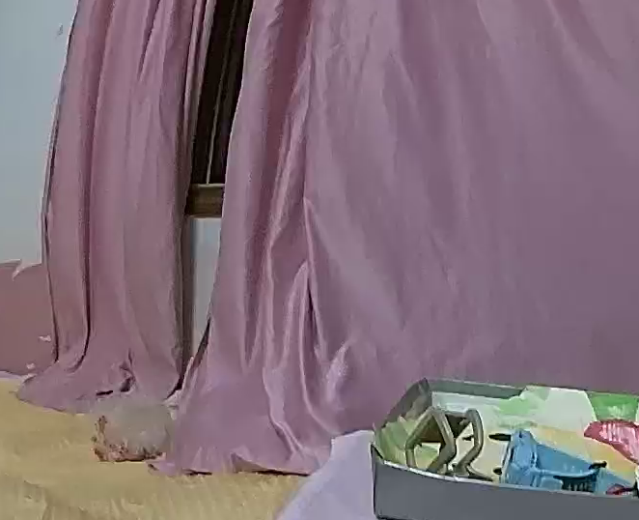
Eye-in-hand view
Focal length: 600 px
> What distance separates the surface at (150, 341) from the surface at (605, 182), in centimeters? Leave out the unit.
119.0
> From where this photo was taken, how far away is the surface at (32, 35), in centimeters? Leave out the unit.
184.6
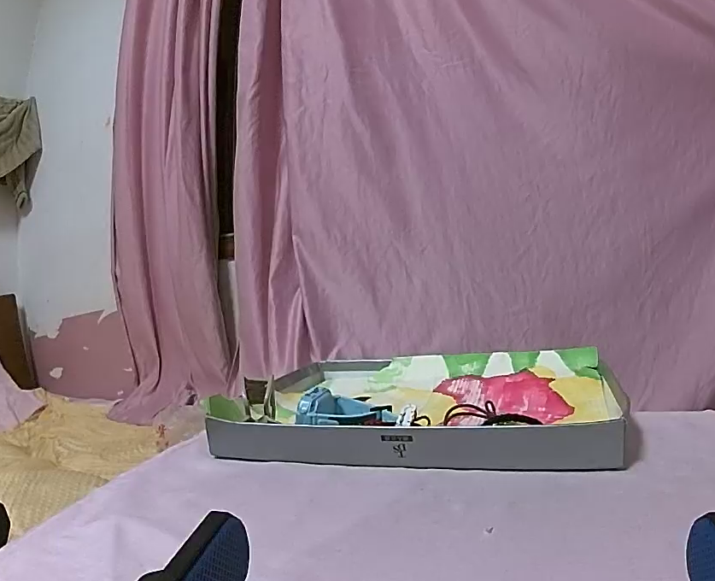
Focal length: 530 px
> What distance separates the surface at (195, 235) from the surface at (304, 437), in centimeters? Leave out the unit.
136.6
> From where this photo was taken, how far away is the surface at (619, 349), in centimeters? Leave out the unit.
107.5
